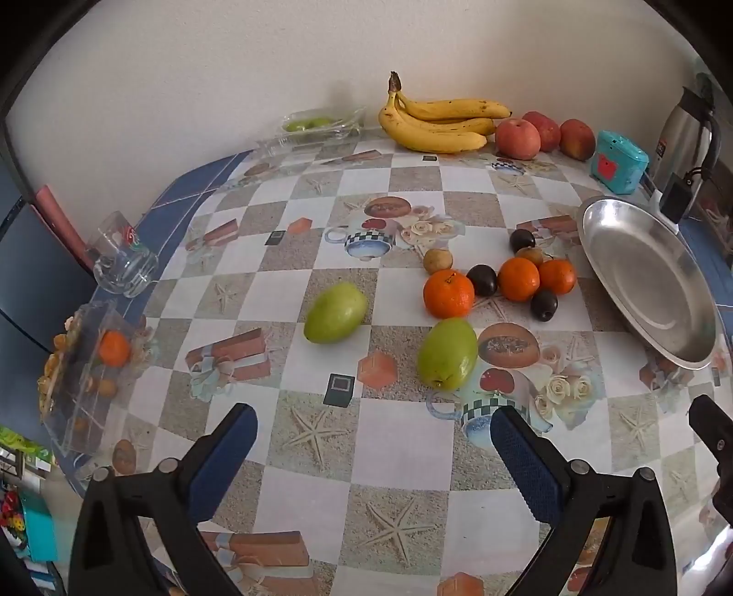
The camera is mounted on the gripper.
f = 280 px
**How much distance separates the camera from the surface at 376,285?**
25.0 cm

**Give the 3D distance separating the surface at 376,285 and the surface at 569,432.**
20.3 cm

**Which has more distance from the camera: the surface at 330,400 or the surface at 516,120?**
the surface at 516,120

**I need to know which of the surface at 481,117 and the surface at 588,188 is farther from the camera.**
the surface at 481,117

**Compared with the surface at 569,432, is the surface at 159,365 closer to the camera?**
no

